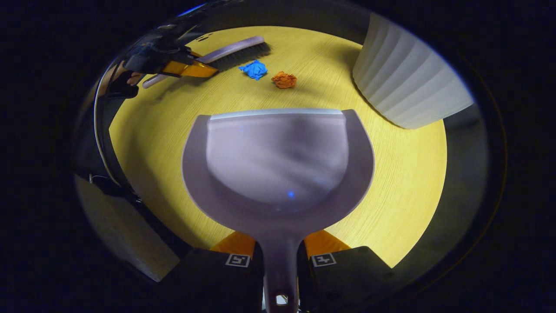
**What is the range offset of pixel [321, 86] behind pixel [305, 190]?
1) 5.8cm 2) 2.4cm 3) 3.7cm**
1

**Tell me the distance between the camera and the lilac dustpan located at [278, 161].
1) 28.6cm 2) 9.0cm 3) 16.0cm**
3

**how far apart the lilac dustpan located at [278, 161] and pixel [200, 135]
1) 2.2cm 2) 6.2cm 3) 10.4cm 4) 3.6cm**
3

**In this picture, how far from the camera is pixel [298, 186]?
1) 15.2cm 2) 32.8cm 3) 151.9cm 4) 70.6cm**
1

**Kindly provide the distance between pixel [340, 127] and pixel [269, 204].
1) 13.8cm 2) 25.6cm 3) 47.7cm 4) 7.4cm**
1

**What is the Euclidean distance between pixel [321, 86] and pixel [298, 186]?
1) 19.9cm 2) 12.6cm**
1

**Range to pixel [374, 74]?
1) 1.3cm 2) 6.2cm 3) 13.4cm 4) 2.8cm**
3

